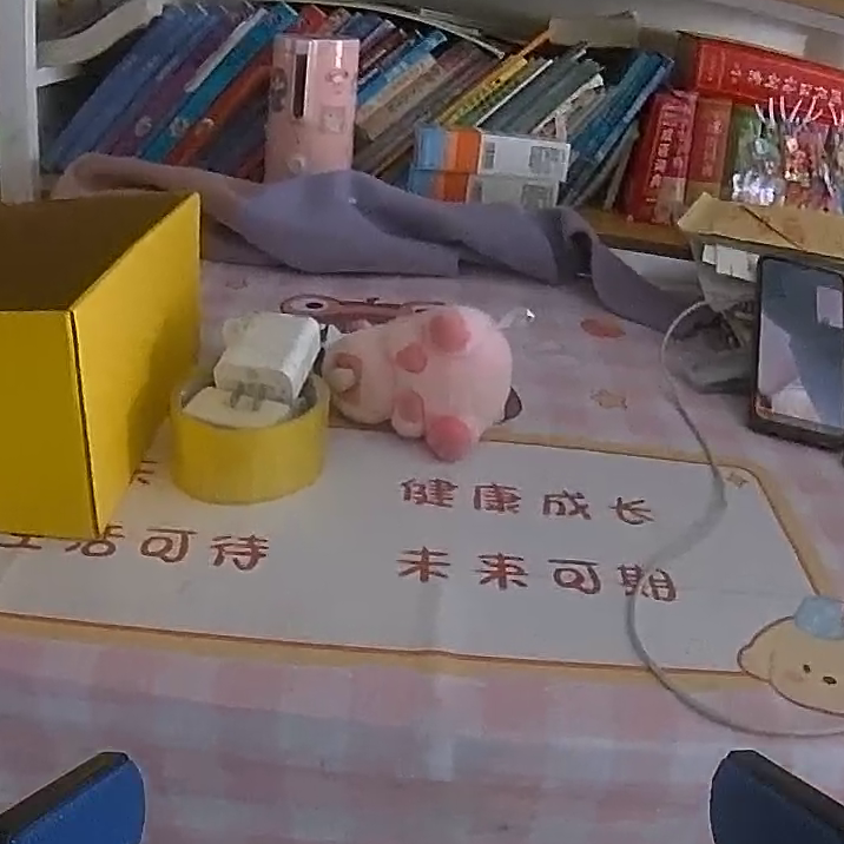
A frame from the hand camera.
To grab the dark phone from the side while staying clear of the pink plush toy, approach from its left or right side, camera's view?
Right
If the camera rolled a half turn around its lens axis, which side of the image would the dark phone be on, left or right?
Left
